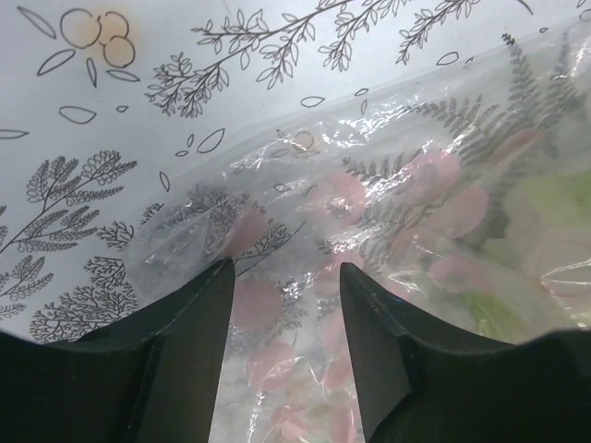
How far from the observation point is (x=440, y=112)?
0.138 meters

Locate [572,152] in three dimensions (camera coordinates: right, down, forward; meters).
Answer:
(0.129, -0.033, 0.163)

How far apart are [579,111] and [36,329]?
247mm

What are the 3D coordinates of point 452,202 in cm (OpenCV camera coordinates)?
(7.6, -1.0, 16.6)

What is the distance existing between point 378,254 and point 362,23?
0.100 m

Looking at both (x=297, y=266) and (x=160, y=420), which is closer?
(x=160, y=420)

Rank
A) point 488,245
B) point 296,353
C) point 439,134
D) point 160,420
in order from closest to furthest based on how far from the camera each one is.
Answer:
point 160,420 → point 439,134 → point 488,245 → point 296,353

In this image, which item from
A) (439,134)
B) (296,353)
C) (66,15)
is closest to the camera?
(66,15)

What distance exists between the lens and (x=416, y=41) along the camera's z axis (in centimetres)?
12.0

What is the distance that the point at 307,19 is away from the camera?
106 mm

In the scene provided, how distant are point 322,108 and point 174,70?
4.9 cm

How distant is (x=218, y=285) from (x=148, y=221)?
0.116ft

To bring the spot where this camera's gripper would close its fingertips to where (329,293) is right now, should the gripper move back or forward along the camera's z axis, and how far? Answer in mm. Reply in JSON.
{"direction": "forward", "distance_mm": 29}

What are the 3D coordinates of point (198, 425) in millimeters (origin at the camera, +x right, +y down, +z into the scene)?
(-23, 52, 93)

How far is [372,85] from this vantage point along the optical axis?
4.88 inches

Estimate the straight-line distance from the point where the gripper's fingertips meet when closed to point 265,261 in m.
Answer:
0.010

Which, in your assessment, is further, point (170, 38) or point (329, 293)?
point (329, 293)

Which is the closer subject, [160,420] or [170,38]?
[160,420]

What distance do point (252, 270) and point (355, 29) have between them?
98 millimetres

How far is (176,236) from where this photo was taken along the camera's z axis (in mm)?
135

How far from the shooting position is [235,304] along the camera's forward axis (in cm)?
16.4

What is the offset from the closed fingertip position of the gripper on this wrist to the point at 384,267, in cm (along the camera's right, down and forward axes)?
(4.9, 0.3, 3.0)

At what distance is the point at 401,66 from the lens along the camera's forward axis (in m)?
0.123

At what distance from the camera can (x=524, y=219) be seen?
0.530ft

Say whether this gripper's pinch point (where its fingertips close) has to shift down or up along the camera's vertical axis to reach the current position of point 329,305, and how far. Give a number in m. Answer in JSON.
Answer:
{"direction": "down", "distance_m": 0.022}

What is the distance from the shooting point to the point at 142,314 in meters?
0.087

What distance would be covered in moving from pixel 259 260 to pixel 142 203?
0.174 feet
